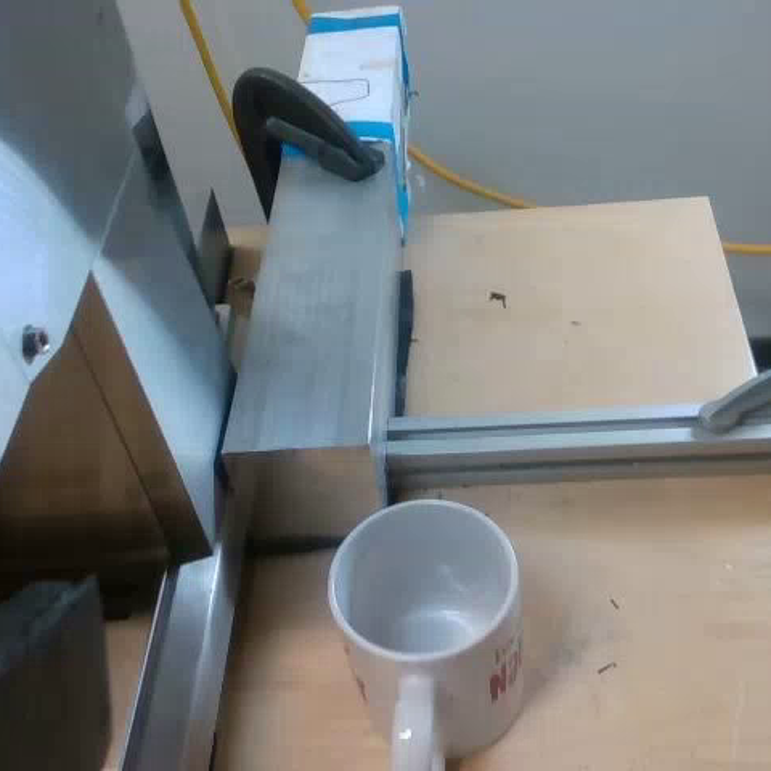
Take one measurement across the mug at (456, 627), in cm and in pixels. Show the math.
Actual span ≈ 7.6 cm
Edge pixels: (342, 633), (522, 625)
Span in pixels = √((522 - 342)² + (633 - 625)²) = 180 px
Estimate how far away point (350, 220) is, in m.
0.612
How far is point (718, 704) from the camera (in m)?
0.453
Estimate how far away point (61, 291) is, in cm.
34.9
